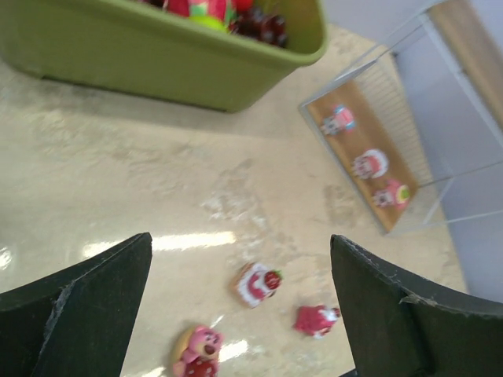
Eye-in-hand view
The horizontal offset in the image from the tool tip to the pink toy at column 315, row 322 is 8.7cm to the right.
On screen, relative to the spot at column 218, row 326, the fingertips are higher.
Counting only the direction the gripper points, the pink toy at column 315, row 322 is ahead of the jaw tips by 5.8cm.
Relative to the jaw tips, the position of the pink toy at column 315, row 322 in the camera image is lower.
